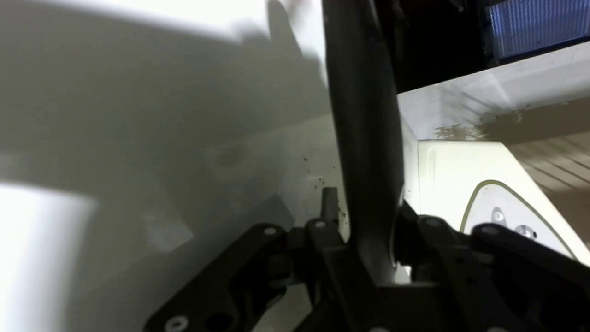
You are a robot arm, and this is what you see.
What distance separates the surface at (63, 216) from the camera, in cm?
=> 8.3 centimetres
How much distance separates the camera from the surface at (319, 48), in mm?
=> 214 millimetres
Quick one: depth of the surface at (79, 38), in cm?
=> 9.2 centimetres
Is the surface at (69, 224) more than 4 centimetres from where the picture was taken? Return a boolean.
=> true
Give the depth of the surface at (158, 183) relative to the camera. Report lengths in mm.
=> 106 millimetres
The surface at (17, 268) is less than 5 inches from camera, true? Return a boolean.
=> true
